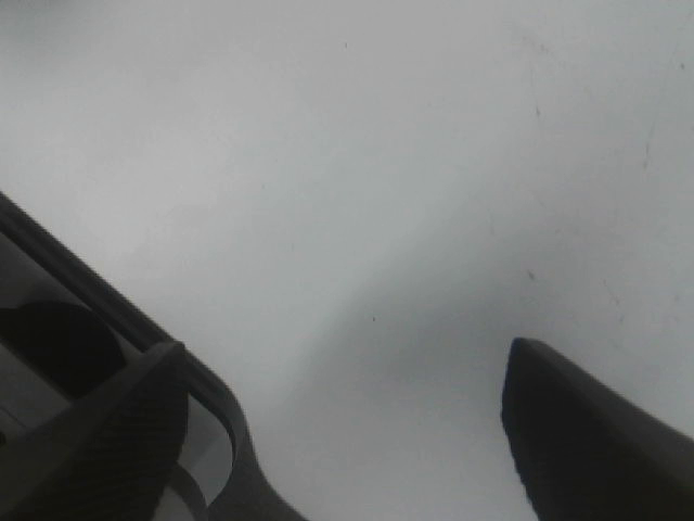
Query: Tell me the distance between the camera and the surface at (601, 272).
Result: Around 27.1 cm
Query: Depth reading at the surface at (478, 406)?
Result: Around 26.9 cm
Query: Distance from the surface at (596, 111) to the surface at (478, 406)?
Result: Around 15.8 cm
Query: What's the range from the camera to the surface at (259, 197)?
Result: Around 26.5 cm
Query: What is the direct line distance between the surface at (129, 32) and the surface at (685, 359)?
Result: Around 31.7 cm
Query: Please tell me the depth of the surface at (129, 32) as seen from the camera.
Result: Around 26.4 cm
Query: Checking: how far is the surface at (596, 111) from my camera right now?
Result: Around 27.2 cm
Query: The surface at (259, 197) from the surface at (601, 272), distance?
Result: Around 17.3 cm
